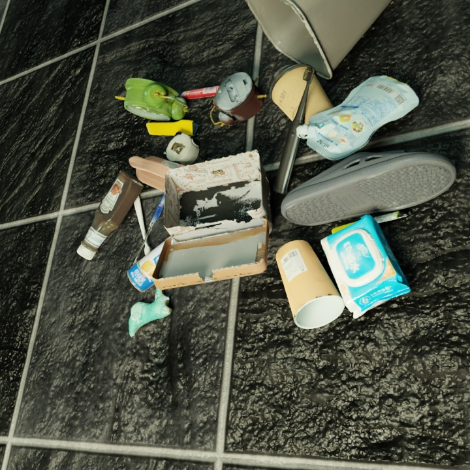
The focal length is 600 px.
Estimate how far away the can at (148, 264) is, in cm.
110.7
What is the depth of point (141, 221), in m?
1.198
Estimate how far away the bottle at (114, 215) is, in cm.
124.1
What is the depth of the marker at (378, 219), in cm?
92.1
